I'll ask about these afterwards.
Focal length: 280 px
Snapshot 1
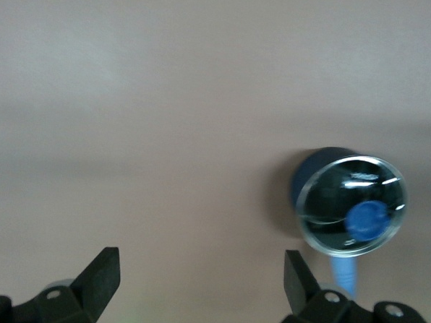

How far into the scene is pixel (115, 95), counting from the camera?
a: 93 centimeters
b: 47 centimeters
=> b: 47 centimeters
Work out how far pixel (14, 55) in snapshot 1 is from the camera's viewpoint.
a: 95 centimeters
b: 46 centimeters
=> b: 46 centimeters
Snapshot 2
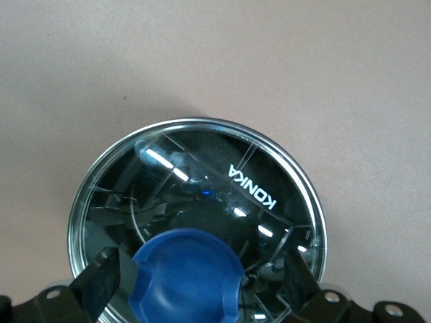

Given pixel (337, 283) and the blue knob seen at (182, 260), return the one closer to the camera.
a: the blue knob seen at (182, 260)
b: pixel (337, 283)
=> a: the blue knob seen at (182, 260)
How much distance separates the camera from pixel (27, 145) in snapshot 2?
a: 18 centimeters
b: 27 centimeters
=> b: 27 centimeters
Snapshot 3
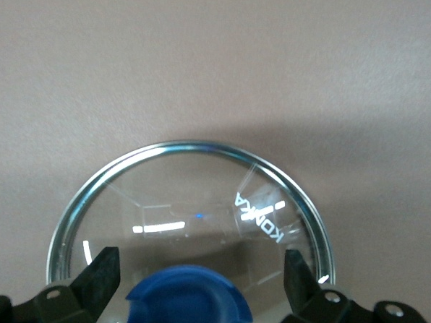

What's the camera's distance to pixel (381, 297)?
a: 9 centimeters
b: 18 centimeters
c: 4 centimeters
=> b: 18 centimeters
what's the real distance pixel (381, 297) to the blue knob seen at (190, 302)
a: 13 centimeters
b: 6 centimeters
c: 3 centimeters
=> a: 13 centimeters
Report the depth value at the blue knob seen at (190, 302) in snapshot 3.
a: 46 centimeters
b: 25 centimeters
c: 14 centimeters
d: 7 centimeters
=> c: 14 centimeters
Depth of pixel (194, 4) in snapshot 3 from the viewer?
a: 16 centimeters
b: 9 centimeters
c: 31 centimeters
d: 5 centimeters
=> a: 16 centimeters
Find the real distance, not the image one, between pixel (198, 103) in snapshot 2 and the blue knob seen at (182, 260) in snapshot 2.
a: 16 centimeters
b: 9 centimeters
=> a: 16 centimeters
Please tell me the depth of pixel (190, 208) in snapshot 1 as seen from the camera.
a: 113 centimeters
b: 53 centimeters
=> b: 53 centimeters
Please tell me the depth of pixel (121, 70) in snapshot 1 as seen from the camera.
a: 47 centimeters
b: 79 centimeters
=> a: 47 centimeters
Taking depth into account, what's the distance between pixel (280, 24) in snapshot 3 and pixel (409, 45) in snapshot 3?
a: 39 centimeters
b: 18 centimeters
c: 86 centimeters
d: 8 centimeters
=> d: 8 centimeters
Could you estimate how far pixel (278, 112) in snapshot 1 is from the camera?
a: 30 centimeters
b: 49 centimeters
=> b: 49 centimeters
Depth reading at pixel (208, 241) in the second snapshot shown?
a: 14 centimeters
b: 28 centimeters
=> a: 14 centimeters
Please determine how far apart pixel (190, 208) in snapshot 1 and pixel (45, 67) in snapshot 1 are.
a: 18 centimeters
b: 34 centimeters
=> b: 34 centimeters
